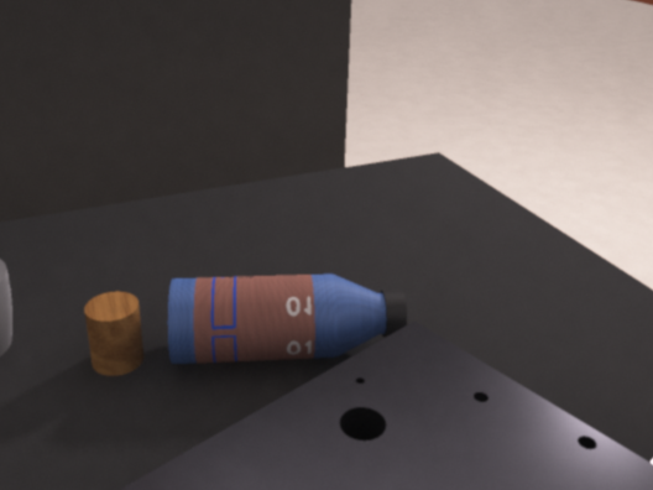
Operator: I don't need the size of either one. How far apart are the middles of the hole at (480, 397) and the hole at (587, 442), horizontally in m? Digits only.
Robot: 0.05
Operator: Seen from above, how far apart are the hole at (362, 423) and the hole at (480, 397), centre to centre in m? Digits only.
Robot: 0.07
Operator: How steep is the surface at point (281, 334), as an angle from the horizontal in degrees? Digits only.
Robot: 78
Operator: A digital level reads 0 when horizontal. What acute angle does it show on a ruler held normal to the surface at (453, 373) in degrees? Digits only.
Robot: 90
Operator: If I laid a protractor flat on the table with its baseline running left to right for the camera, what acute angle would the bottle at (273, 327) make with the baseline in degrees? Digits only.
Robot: 5
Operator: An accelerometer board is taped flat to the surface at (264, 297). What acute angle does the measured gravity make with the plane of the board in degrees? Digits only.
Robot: 63
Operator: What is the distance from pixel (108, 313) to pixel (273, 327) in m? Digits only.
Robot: 0.10
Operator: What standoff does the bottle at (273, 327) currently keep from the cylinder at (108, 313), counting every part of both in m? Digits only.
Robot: 0.02
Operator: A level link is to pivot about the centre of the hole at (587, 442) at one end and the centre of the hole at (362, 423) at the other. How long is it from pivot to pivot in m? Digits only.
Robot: 0.11
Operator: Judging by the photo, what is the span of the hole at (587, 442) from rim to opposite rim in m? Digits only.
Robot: 0.01
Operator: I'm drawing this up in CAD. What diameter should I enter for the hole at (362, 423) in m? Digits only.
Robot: 0.02
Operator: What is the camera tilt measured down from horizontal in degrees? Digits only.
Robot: 29
